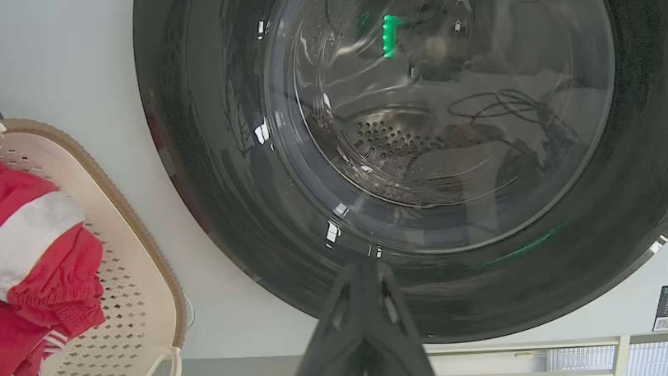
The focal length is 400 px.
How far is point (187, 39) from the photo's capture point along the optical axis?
0.304 metres

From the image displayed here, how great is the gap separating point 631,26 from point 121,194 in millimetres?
458

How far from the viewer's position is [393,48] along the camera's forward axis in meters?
0.329

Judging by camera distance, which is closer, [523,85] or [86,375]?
[523,85]

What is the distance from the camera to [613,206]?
0.985 ft

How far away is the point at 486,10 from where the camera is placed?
0.299 meters

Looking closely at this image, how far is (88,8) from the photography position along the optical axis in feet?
1.142

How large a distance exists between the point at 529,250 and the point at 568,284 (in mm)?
44

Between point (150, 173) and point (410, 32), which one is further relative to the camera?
point (150, 173)

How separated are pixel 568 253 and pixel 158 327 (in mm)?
428

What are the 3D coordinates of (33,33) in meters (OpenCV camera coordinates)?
(-0.261, -0.135, 0.373)

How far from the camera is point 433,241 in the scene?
36.9 cm

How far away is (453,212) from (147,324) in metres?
0.357

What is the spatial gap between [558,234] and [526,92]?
0.403ft

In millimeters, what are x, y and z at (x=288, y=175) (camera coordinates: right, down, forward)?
(-39, -10, 362)

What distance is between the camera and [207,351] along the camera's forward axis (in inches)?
20.99

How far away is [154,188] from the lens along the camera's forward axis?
423 mm

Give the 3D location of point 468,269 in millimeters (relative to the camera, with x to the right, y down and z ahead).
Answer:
(123, 75, 356)

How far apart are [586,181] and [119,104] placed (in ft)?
1.352

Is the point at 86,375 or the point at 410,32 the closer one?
the point at 410,32

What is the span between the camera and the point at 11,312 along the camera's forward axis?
34.6 centimetres
